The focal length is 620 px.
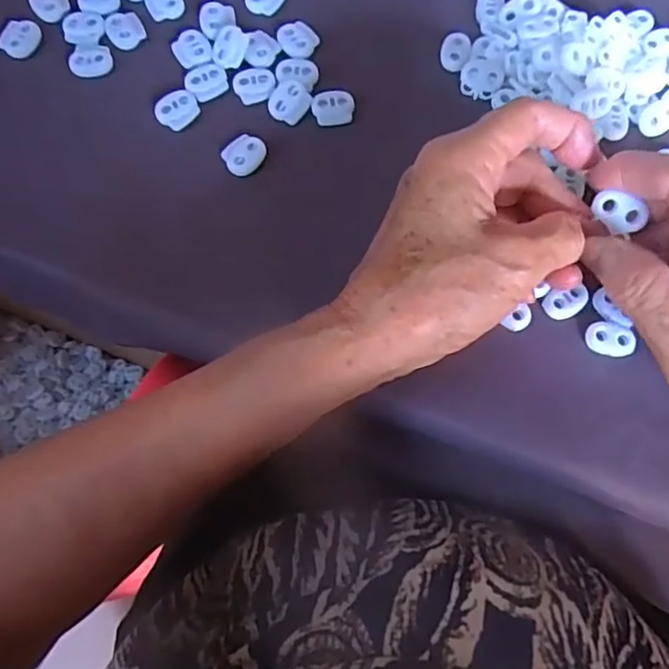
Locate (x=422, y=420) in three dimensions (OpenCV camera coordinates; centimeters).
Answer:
(4.2, 4.1, 29.8)

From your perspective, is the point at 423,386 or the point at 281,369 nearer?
the point at 281,369

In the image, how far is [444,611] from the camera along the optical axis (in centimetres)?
25.8

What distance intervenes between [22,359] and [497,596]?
26.69 inches

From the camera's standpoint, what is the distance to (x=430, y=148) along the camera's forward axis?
23.7 centimetres

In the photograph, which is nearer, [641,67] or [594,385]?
[594,385]

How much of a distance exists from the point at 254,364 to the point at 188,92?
0.179 m

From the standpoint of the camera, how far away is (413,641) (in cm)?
24.9

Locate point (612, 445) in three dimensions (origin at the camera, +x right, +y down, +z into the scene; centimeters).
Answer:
(12.7, 5.1, 28.5)

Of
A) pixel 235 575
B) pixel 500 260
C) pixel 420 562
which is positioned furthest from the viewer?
pixel 235 575

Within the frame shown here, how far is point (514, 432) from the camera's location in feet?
0.973

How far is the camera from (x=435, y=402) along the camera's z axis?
30.0cm

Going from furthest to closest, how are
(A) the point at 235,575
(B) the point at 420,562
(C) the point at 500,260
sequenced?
(A) the point at 235,575 > (B) the point at 420,562 > (C) the point at 500,260

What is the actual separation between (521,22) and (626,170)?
0.134 meters

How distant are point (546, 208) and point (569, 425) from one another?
0.102 metres

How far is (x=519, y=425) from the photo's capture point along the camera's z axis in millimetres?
297

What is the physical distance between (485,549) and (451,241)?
15.0 centimetres

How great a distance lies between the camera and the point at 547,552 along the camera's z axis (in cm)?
30.2

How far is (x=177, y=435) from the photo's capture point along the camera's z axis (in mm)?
232

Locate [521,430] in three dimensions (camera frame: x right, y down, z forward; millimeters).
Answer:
(89, 45, 297)

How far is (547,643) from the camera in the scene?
0.824 feet

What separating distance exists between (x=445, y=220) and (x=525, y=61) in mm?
158
